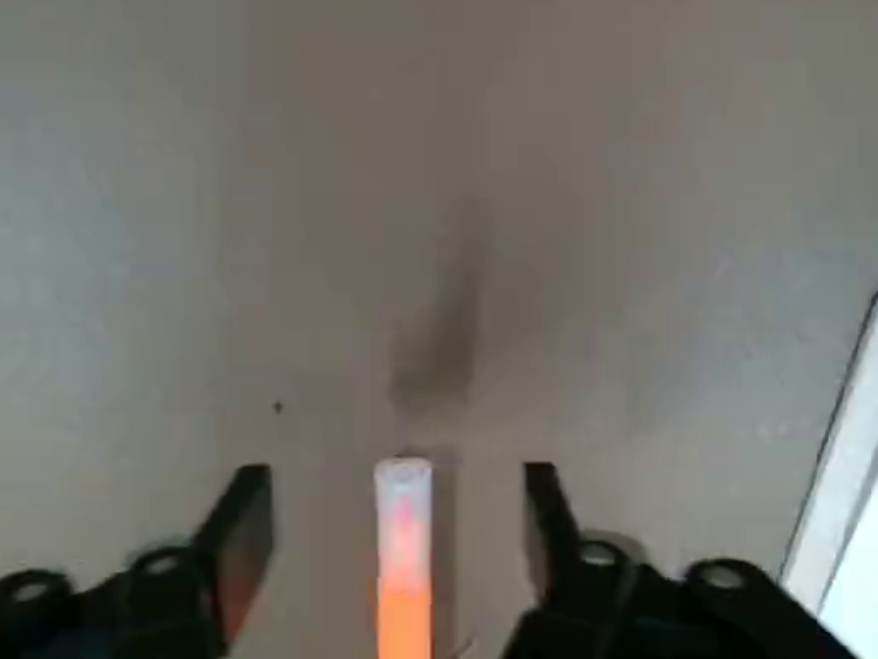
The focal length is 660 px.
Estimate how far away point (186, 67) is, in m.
0.164
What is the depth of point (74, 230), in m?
0.177
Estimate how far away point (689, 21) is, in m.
0.153
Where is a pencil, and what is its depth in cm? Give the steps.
Location: (397, 564)
Endpoints: (378, 557), (431, 557)
Span in the image = 431 - 378 = 53 px
True span ≈ 1.5 cm
Depth = focal length · true span / span in the image = 660 · 1.5 / 53 = 18.7 cm
